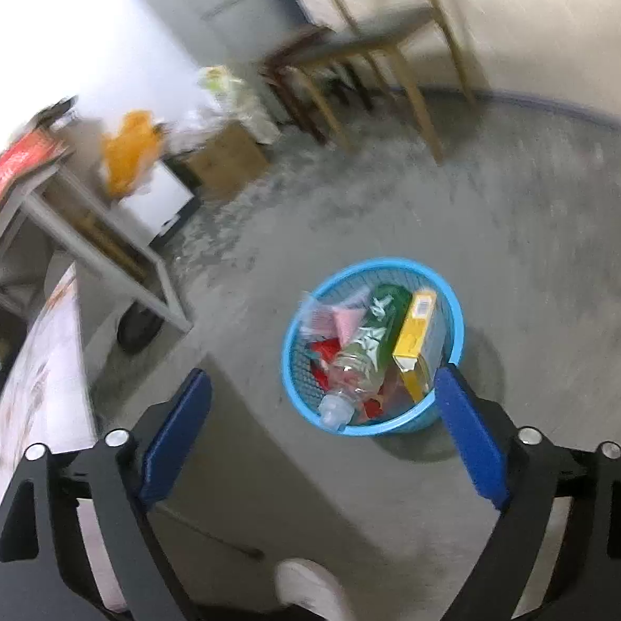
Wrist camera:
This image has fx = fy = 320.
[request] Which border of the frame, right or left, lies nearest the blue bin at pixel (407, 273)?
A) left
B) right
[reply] B)
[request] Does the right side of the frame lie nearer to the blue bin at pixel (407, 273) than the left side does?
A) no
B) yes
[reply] B)
